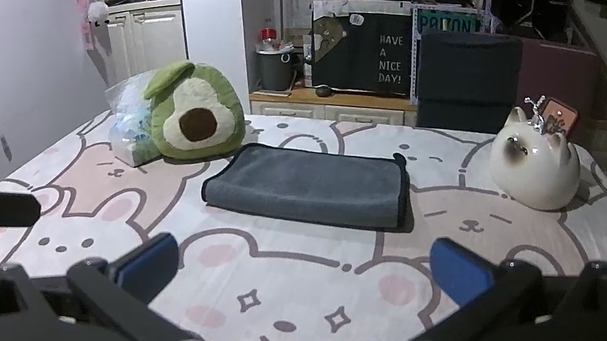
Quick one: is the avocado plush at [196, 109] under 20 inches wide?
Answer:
Yes.
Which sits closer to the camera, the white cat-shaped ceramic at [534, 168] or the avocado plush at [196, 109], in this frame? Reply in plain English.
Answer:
Pretty sure it's the white cat-shaped ceramic.
